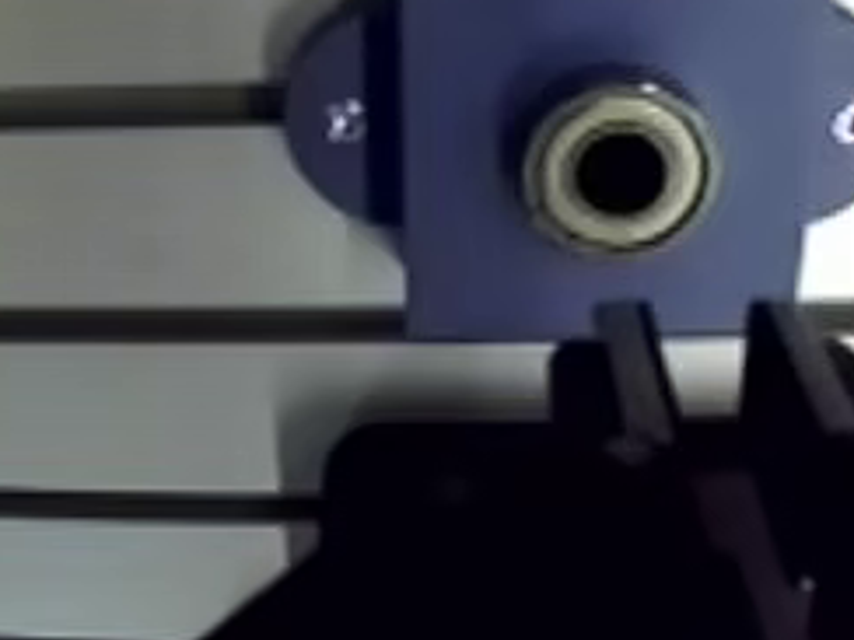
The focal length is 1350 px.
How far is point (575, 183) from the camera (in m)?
0.230
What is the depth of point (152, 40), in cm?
25.1
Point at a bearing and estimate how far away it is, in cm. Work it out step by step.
Location: (551, 173)
Edge pixels: (526, 167), (712, 167)
Span in pixels = 712 − 526 = 186 px
Actual span ≈ 3.3 cm
Distance = focal length × actual span / span in pixels = 1350 × 3.3 / 186 = 24.0 cm
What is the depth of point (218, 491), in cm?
30.2
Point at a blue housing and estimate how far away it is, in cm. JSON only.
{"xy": [495, 50], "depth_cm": 22.8}
